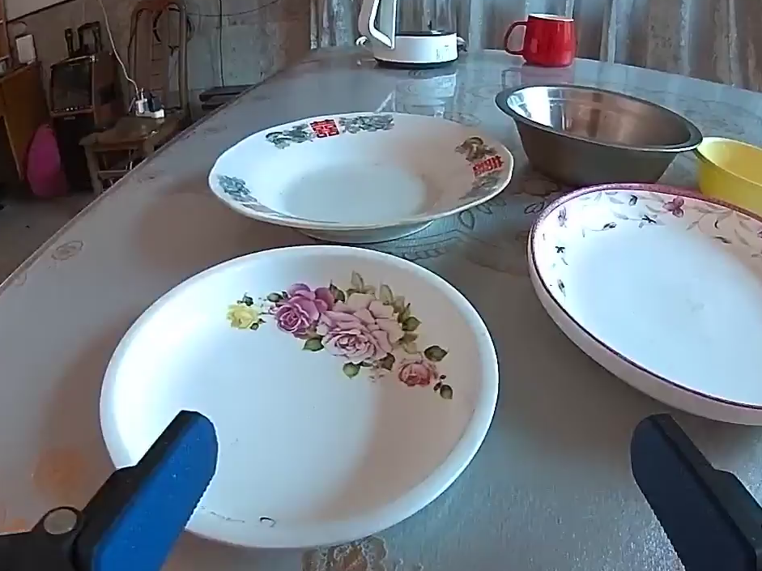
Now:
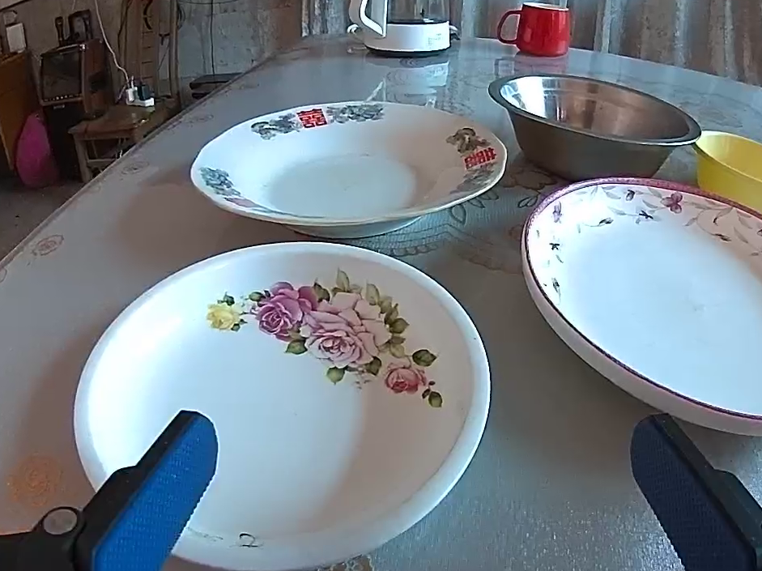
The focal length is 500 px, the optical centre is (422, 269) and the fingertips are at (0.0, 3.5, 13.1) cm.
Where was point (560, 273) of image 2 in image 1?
[565, 275]
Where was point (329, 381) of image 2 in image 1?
[344, 376]
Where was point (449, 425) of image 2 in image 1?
[458, 416]
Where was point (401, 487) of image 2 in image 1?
[412, 474]
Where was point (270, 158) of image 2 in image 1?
[285, 166]
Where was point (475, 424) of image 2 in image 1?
[483, 415]
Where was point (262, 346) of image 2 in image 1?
[281, 343]
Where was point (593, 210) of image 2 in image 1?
[598, 215]
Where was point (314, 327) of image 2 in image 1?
[330, 326]
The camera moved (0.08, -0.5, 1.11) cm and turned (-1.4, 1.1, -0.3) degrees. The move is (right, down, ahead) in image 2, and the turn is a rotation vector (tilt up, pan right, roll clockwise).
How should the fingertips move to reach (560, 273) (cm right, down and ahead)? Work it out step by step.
Match in image 1: (565, 275)
Lens distortion: small
Corrected for the turn = (565, 275) rotated by (1.4, -1.1, 0.3) degrees = (555, 264)
Disparity in y = 264 - 273 = -9 px, too small to triangulate
Depth ~ 25.1 cm
Right of the camera ~ 7.1 cm
Down from the camera ~ 0.2 cm
Offset = (right, down, depth) - fingertips = (7.1, 0.2, 25.1) - (0.0, 3.5, 13.1) = (7.1, -3.3, 12.0) cm
Is that point where the fingertips would close? no
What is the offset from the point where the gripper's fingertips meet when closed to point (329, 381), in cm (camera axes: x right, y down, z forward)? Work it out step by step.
Match in image 1: (344, 376)
Lens distortion: small
Corrected for the turn = (344, 376) rotated by (1.4, -1.1, 0.3) degrees = (334, 363)
Disparity in y = 363 - 381 = -18 px
Pixels from centre = 363 - 269 = 94 px
Depth = (focal length * move down - pixels from centre * move ahead) / disparity = (500 * (-0.5) - 94 * 1.11) / (-18) = (-250 - 104.34) / (-18) = -354.34 / (-18) = 19.7 cm
Right of the camera ~ -3.8 cm
Down from the camera ~ 4.6 cm
Offset = (right, down, depth) - fingertips = (-3.8, 4.6, 19.7) - (0.0, 3.5, 13.1) = (-3.8, 1.1, 6.6) cm
Is that point where the fingertips would close? no
